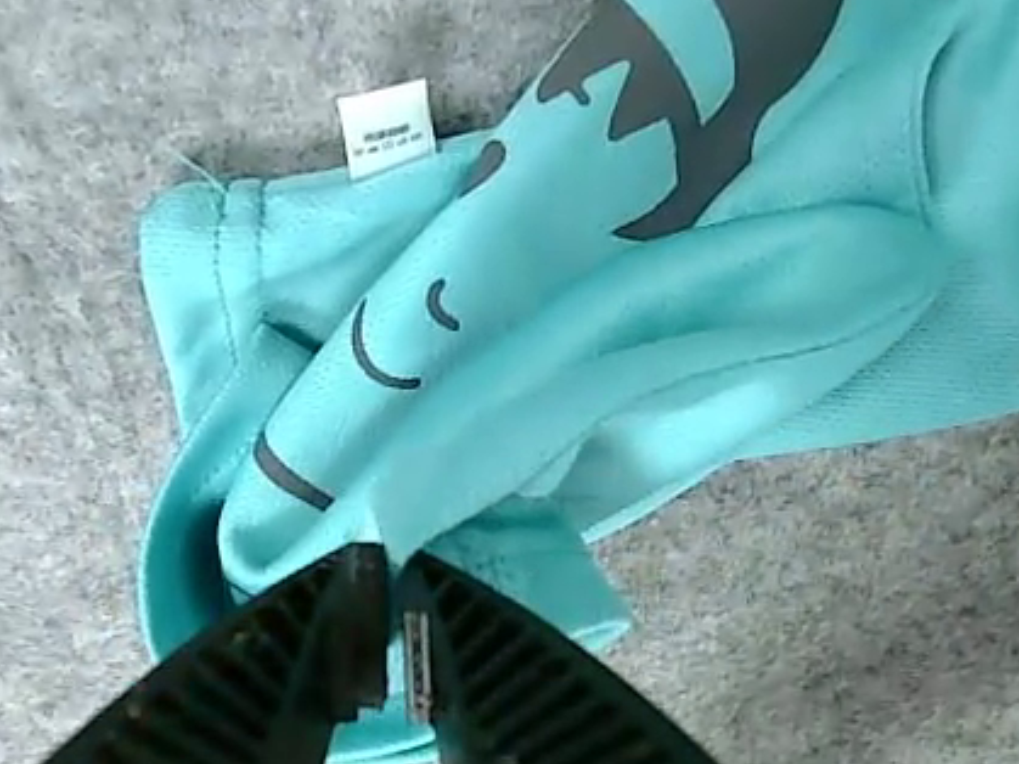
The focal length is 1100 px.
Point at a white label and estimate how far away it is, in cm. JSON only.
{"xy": [385, 127], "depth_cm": 18.1}
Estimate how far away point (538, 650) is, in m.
0.11
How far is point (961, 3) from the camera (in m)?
0.16
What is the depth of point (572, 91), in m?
0.17
